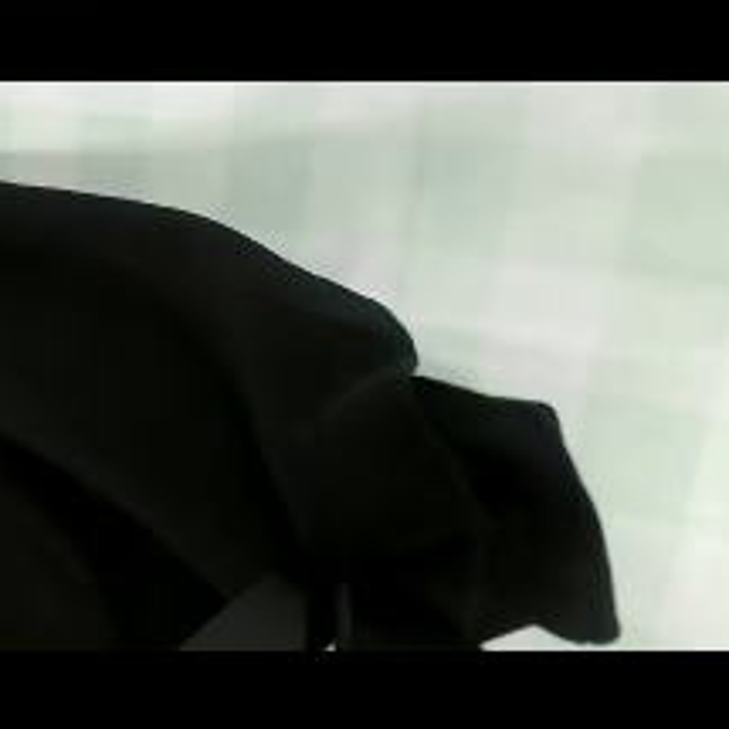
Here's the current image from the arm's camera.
Prompt: Pixel 384,140 is how far from the camera?
[A] 0.082 m [B] 0.156 m [C] 0.297 m
Response: [C] 0.297 m

Prompt: Distance, pixel 144,133 to pixel 384,140?
[A] 0.110 m [B] 0.172 m
Response: [A] 0.110 m

Prompt: how far away is pixel 659,625 from the camera in this shot
[A] 0.269 m [B] 0.128 m
Response: [A] 0.269 m

